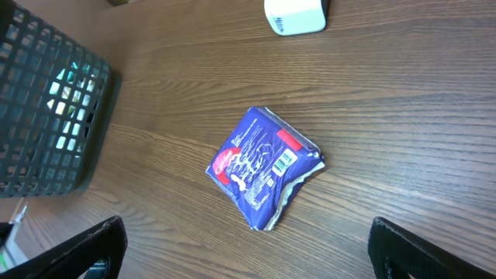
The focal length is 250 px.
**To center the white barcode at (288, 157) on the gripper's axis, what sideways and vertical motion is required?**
right 0.052 meters and down 0.080 meters

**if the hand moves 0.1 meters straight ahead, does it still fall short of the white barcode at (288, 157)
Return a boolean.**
true

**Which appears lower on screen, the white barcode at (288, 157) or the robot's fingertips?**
the robot's fingertips

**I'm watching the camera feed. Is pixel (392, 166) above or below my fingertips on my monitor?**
above

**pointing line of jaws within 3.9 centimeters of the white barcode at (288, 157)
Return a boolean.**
false

